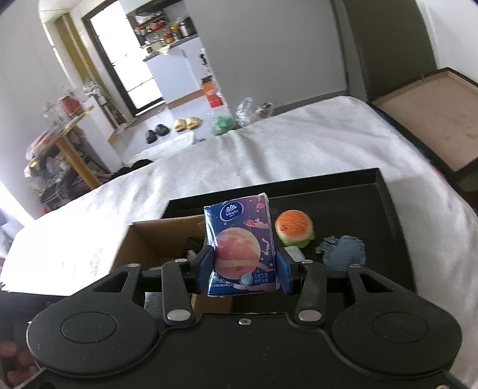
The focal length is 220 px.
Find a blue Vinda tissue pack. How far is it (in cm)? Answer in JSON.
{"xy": [240, 245], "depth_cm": 13.0}
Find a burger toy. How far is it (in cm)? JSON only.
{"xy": [294, 227], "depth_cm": 30.1}
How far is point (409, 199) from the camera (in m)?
0.287
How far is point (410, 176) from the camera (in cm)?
31.3
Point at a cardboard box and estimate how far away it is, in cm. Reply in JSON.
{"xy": [155, 239], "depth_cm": 32.8}
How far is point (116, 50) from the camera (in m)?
2.209
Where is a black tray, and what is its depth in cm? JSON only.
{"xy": [358, 209], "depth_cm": 31.5}
